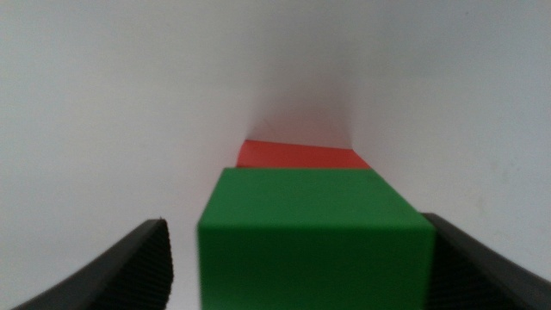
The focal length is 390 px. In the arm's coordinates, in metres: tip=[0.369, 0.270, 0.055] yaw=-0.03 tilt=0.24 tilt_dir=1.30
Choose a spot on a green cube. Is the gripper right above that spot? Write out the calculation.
Green cube: at (314, 232)
Spot straight below the gripper: (293, 262)
Gap right in the picture ≈ 0.001 m
Gap up in the picture ≈ 0.018 m
Picture right, in the arm's axes = (cos(yaw), sin(yaw)) = (cos(-0.03), sin(-0.03)) = (1.000, -0.030)
Picture up, in the arm's axes = (-sin(yaw), cos(yaw)) = (0.030, 1.000)
Move = gap right · picture right + gap up · picture up = 0.001 · (1.000, -0.030) + 0.018 · (0.030, 1.000) = (0.002, 0.018) m
New position = tip + move = (0.369, 0.270) + (0.002, 0.018) = (0.371, 0.288) m
Distance to move = √(0.002² + 0.018²) = 0.018 m
Lined up (within 0.02 m)? 0.018 < 0.02, so yes
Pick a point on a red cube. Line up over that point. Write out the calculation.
Red cube: at (296, 155)
Spot straight below the gripper: (293, 262)
Gap right in the picture ≈ 0.006 m
Gap up in the picture ≈ 0.028 m
Picture right, in the arm's axes = (cos(yaw), sin(yaw)) = (cos(-0.03), sin(-0.03)) = (1.000, -0.030)
Picture up, in the arm's axes = (-sin(yaw), cos(yaw)) = (0.030, 1.000)
Move = gap right · picture right + gap up · picture up = 0.006 · (1.000, -0.030) + 0.028 · (0.030, 1.000) = (0.007, 0.028) m
New position = tip + move = (0.369, 0.270) + (0.007, 0.028) = (0.376, 0.298) m
Distance to move = √(0.007² + 0.028²) = 0.029 m
Lined up before the move (within 0.02 m)? 0.029 ≥ 0.02, so no
